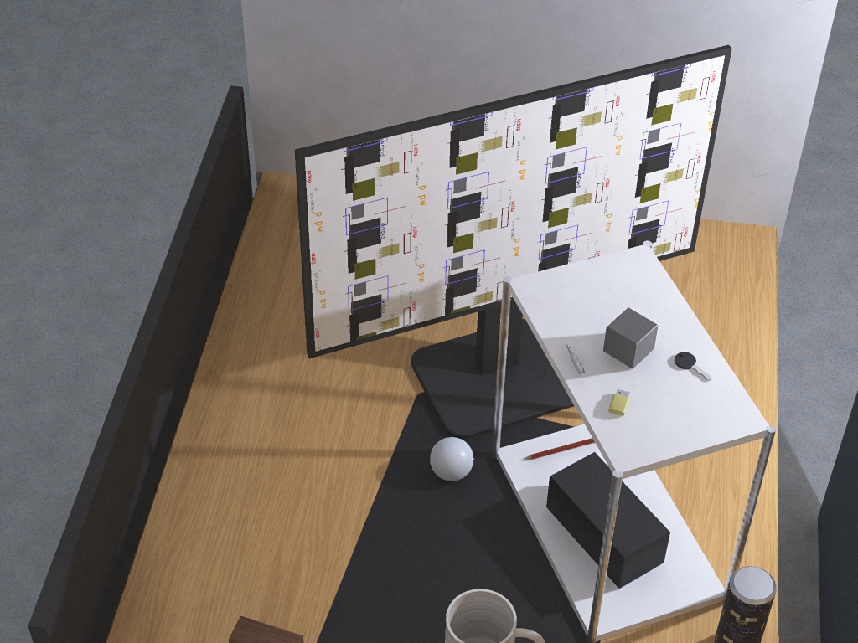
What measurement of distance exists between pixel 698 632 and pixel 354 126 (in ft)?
3.06

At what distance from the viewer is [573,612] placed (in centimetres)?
196.2

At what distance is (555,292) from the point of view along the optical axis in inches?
73.91

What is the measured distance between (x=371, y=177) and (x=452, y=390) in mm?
433

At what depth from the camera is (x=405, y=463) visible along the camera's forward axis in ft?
6.95

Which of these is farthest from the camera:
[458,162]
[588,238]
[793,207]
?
[793,207]

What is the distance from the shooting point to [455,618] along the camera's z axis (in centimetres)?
187.8

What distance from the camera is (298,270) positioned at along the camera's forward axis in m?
2.37

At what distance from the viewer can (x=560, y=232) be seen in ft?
6.74

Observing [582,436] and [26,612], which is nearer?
[582,436]

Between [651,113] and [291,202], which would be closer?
[651,113]

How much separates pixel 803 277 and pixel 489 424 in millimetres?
1452

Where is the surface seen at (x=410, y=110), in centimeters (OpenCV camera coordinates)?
(-2.7, -31.4, 238.4)

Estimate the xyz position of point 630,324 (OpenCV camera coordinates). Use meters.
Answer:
(0.224, 0.003, 1.786)

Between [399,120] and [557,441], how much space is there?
0.57m

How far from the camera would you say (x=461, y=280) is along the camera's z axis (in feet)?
6.71

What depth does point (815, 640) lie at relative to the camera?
9.125 feet

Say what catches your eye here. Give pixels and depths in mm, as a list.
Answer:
- plug (619, 403): 1751 mm
- monitor (498, 216): 1988 mm
